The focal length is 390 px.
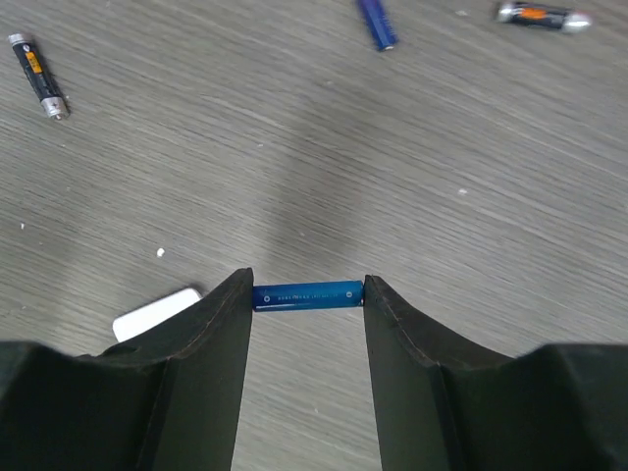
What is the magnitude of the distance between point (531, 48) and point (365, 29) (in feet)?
0.280

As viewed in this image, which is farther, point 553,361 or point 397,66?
point 397,66

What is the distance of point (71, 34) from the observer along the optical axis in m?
0.197

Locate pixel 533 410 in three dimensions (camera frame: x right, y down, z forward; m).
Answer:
(0.023, 0.019, 0.041)

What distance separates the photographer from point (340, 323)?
0.224 meters

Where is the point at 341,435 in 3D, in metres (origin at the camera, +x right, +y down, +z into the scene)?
(0.016, 0.125, 0.238)

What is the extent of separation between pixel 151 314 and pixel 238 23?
0.166 m

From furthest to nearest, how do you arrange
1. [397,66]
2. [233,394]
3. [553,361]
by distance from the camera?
[397,66] → [233,394] → [553,361]

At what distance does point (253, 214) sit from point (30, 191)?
12.6 cm

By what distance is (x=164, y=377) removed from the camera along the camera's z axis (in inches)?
2.36

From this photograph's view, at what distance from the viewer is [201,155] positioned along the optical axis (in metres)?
0.207

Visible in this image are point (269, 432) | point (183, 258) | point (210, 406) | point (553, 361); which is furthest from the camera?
point (269, 432)

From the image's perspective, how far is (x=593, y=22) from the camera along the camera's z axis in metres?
0.191

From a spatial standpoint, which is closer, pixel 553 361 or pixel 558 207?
pixel 553 361

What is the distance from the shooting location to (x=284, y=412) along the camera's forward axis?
0.774 ft

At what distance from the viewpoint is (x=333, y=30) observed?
19.4 centimetres

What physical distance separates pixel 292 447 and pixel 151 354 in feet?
0.672

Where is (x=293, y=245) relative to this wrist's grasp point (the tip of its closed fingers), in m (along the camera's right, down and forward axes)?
(-0.009, -0.012, 0.067)

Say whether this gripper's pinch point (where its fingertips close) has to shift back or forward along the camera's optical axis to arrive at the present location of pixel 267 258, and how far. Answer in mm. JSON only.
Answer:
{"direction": "forward", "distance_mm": 68}

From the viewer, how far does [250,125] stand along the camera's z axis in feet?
0.669

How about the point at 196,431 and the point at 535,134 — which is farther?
the point at 535,134

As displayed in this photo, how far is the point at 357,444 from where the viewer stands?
0.239 m

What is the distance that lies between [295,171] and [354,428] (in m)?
0.161

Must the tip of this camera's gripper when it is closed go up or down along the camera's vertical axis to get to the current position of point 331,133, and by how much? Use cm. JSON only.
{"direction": "up", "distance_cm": 7.2}

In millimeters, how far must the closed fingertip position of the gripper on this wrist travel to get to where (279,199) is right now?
74

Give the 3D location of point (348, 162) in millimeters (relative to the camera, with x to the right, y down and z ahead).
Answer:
(18, -39, 207)

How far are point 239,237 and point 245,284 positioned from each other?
8.8 cm
